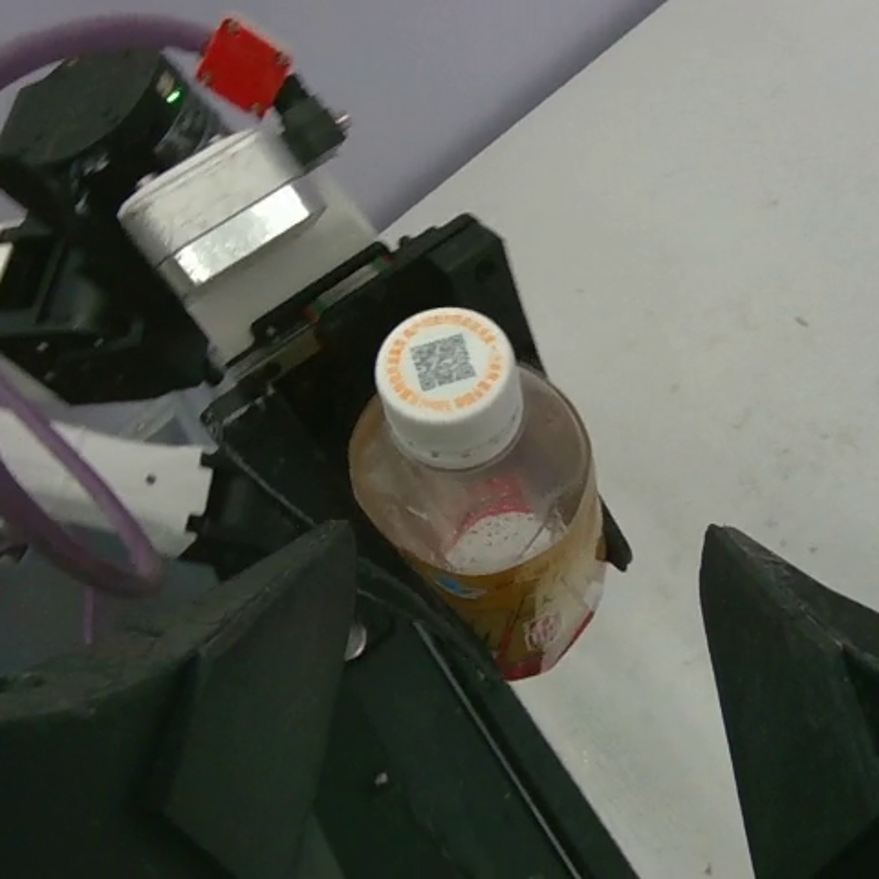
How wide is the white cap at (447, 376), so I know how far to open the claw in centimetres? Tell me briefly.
From the image, the width of the white cap at (447, 376) is estimated at 2.9 centimetres.
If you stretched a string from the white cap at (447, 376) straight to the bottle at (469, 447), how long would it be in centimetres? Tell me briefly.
The 3D distance between the white cap at (447, 376) and the bottle at (469, 447) comes to 1.7 centimetres.
